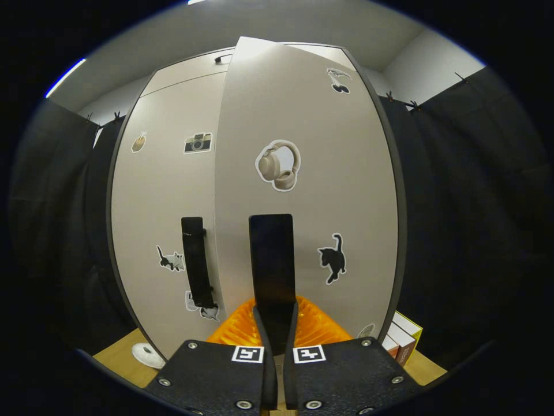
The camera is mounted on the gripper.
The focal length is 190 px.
The estimated depth of the surface at (407, 133) from the camera is 12 inches.
The distance separating the surface at (430, 257) and the surface at (409, 129) is roughly 13 inches.
Judging by eye, the surface at (430, 257) is 11 inches from the camera.
The camera sees the surface at (381, 97) at a depth of 13 inches.
